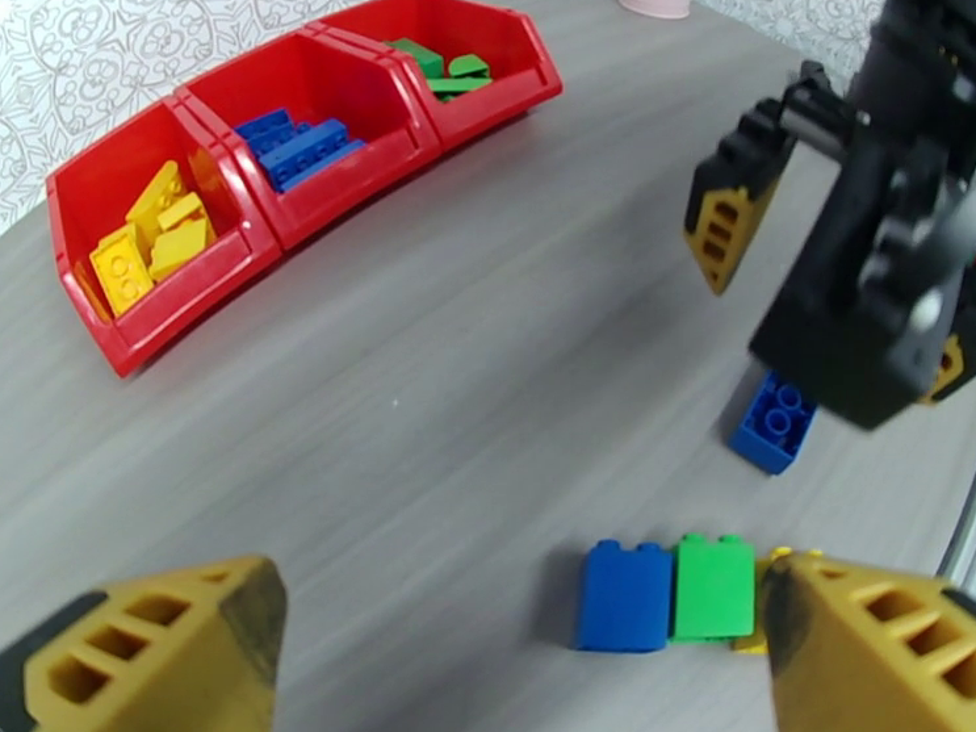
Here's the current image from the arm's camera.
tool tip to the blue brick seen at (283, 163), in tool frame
left: 150 mm; up: 34 mm; forward: 282 mm
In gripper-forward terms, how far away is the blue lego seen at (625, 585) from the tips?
62 mm
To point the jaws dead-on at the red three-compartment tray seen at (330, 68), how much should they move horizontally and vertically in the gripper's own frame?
left: 134 mm; up: 94 mm
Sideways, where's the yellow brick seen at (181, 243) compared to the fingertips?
left: 199 mm
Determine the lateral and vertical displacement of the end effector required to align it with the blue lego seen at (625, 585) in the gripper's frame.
right: 40 mm; down: 81 mm
